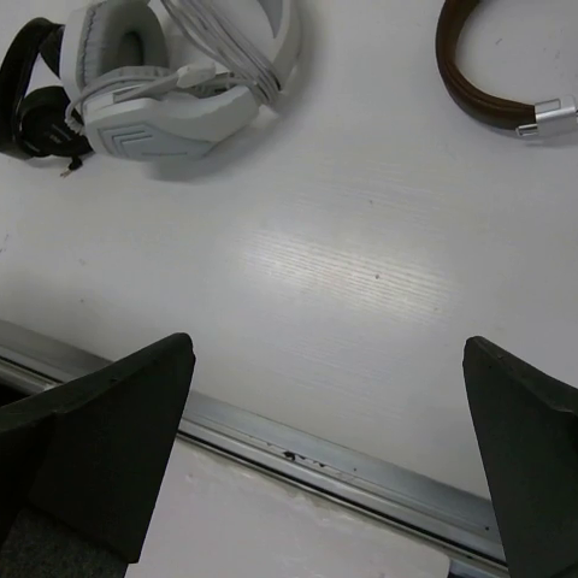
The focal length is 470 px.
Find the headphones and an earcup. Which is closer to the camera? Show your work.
Headphones: at (145, 111), depth ≈ 36.2 cm
Earcup: at (46, 133), depth ≈ 45.6 cm
Comparison: 36.2 < 45.6
Answer: headphones
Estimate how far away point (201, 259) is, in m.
0.433
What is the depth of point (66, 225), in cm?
49.2
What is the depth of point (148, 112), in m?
0.363
